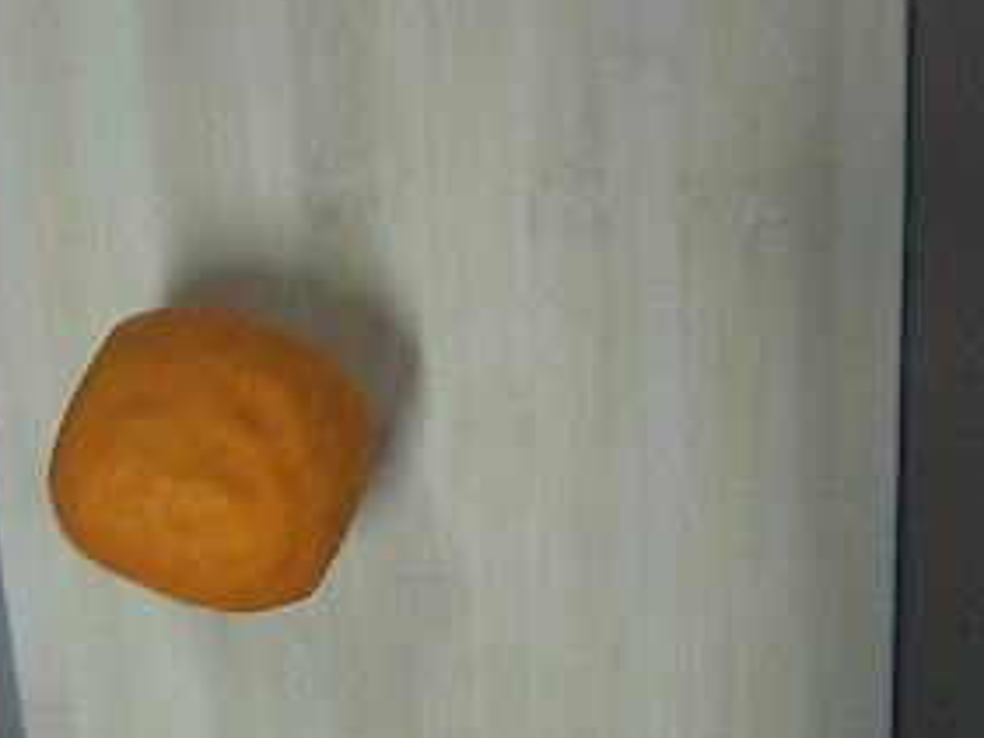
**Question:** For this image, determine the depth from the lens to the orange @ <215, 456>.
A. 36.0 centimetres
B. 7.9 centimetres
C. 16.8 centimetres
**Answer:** A

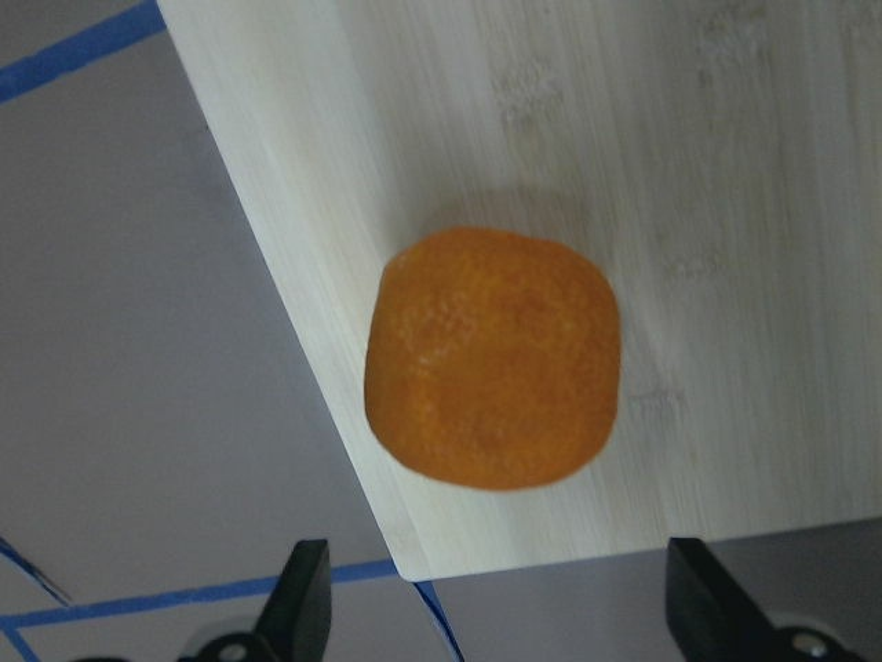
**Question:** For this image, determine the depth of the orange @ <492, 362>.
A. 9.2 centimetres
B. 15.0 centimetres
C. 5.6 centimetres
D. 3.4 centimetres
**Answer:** B

